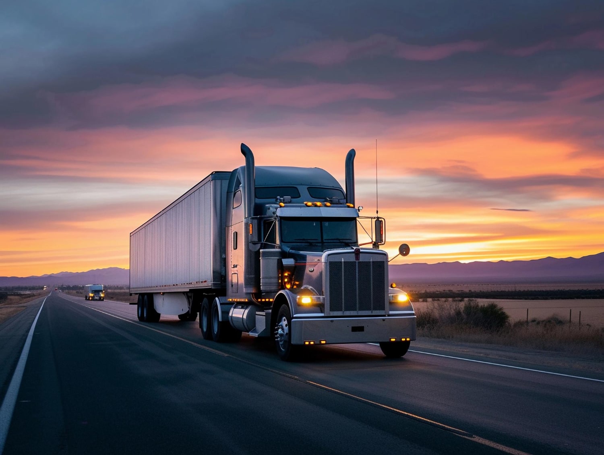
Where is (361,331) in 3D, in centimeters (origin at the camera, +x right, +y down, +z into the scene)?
(126, 218, 1413)

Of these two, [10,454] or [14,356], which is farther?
[14,356]

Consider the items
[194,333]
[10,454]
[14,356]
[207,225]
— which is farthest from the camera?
[194,333]

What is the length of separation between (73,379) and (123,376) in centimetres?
90

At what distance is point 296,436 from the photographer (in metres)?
7.31

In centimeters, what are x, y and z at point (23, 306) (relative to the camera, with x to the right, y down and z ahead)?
(-3112, 880, 7512)

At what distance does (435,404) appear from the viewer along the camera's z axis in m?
9.02

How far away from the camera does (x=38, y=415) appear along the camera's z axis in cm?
888

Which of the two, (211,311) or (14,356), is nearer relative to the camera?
(14,356)

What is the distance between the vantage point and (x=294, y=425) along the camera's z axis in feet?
25.8

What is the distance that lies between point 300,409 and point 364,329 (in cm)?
544

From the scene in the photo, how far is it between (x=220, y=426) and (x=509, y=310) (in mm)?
51471

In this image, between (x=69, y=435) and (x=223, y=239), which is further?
(x=223, y=239)

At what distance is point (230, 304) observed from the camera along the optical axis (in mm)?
19438

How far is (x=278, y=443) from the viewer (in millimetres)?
7004

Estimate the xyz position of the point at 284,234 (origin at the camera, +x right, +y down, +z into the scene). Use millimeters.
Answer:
(-406, 177, 15953)

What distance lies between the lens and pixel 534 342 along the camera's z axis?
1892 centimetres

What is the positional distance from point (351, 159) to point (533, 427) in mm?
11065

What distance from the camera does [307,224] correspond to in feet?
52.9

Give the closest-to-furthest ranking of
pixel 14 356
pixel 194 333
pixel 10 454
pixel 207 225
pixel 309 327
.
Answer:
1. pixel 10 454
2. pixel 309 327
3. pixel 14 356
4. pixel 207 225
5. pixel 194 333

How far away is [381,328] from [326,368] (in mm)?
1710

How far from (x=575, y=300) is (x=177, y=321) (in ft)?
191

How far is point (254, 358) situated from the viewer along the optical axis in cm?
1535
